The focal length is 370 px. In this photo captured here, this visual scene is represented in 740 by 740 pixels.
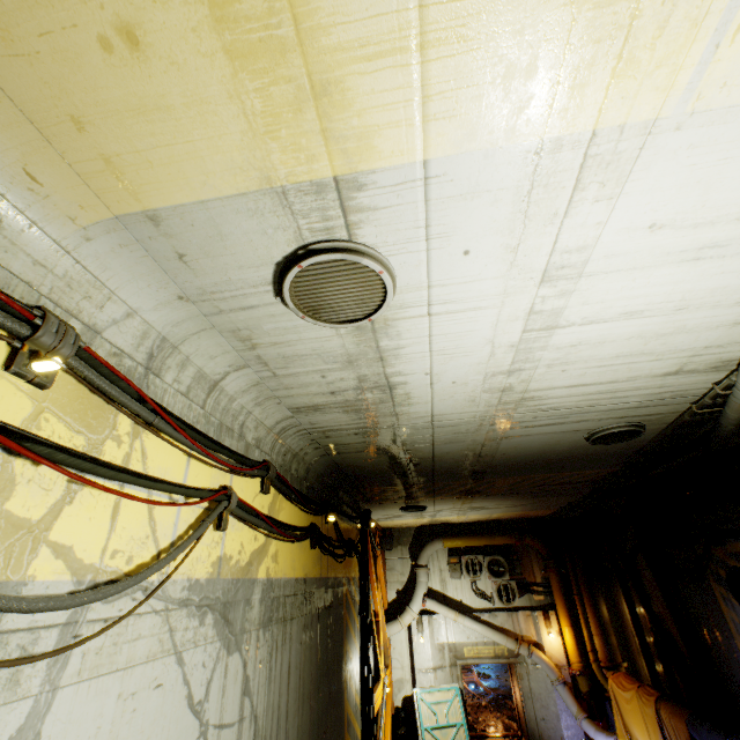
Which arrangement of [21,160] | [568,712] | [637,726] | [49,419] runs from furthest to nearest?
1. [568,712]
2. [637,726]
3. [49,419]
4. [21,160]

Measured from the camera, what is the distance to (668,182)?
2064 mm

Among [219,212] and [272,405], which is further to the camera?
[272,405]

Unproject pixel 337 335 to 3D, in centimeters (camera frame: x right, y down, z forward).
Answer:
(-29, -30, 321)

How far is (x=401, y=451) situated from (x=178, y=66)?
558 centimetres

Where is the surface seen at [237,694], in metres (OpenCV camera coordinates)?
(-1.24, 3.03, 3.46)

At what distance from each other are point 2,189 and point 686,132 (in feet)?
11.0

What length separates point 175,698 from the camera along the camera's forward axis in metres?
2.67

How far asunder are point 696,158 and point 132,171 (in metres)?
2.93

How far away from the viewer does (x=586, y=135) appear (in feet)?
5.98

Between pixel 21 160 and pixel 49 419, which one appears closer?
pixel 21 160

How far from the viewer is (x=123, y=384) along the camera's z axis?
7.99ft

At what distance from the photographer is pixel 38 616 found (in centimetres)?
183

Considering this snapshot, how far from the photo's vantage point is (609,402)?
4.82 m

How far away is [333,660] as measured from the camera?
651cm

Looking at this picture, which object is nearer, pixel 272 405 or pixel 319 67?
pixel 319 67

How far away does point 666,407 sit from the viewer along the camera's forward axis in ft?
16.6

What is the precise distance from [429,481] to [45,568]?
7.28 meters

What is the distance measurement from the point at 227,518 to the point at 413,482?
558 centimetres

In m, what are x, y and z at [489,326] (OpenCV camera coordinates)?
(1.03, -0.37, 3.20)

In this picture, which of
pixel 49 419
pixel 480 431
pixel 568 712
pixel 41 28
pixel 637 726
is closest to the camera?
pixel 41 28

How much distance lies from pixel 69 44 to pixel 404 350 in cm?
275

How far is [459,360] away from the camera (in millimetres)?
3676
